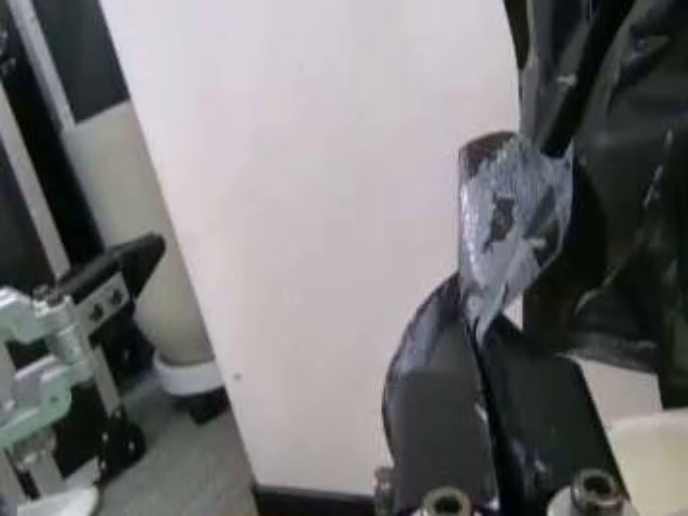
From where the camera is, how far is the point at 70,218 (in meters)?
1.52

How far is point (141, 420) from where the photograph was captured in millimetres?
1446

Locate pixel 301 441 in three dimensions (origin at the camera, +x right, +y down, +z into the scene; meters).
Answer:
(-0.057, 0.193, 0.872)

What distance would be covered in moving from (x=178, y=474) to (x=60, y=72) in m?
0.72

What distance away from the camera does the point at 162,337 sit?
131.0 centimetres

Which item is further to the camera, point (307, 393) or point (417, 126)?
point (307, 393)

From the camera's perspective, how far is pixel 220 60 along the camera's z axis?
73.6cm

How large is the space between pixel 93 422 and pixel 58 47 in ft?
2.02

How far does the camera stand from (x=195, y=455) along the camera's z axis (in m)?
1.24

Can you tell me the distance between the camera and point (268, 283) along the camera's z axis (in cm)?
80.9

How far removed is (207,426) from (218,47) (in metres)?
0.75

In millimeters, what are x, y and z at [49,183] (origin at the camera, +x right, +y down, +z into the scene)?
(-658, -121, 1507)

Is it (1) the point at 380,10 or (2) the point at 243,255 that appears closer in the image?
(1) the point at 380,10

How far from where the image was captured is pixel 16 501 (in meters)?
1.18

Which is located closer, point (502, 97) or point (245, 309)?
point (502, 97)

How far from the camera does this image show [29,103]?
58.75 inches

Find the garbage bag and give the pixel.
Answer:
(509,230)

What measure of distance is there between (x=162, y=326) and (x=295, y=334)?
564mm
